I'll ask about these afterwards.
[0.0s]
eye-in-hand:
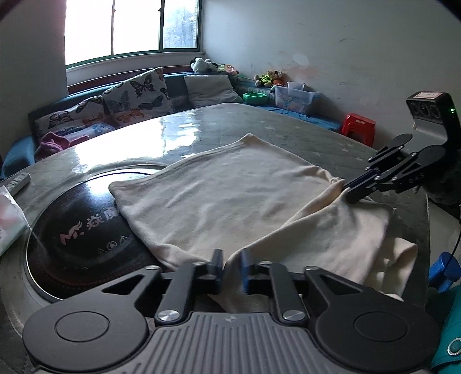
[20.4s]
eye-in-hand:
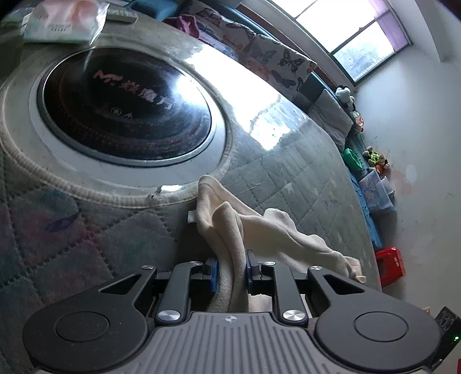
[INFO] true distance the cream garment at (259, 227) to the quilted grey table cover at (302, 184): 8 in.
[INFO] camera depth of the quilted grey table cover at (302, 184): 13 in.
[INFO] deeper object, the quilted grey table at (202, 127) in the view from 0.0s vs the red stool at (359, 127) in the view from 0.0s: The red stool.
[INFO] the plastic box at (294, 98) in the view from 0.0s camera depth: 74 in.
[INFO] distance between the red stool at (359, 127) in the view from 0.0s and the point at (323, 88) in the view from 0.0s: 25 in.
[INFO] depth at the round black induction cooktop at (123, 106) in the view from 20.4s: 7 in.
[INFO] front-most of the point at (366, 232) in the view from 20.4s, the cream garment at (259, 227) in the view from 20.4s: The cream garment at (259, 227) in the view from 20.4s.
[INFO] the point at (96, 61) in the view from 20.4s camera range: 7 in.
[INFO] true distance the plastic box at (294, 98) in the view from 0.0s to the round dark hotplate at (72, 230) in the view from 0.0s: 84 in.
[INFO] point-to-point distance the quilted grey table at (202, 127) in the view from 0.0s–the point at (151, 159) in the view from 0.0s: 7 in.
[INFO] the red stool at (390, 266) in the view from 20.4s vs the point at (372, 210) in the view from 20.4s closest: The red stool at (390, 266) in the view from 20.4s.
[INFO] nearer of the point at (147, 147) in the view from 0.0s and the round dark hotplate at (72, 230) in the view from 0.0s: The round dark hotplate at (72, 230) in the view from 0.0s.
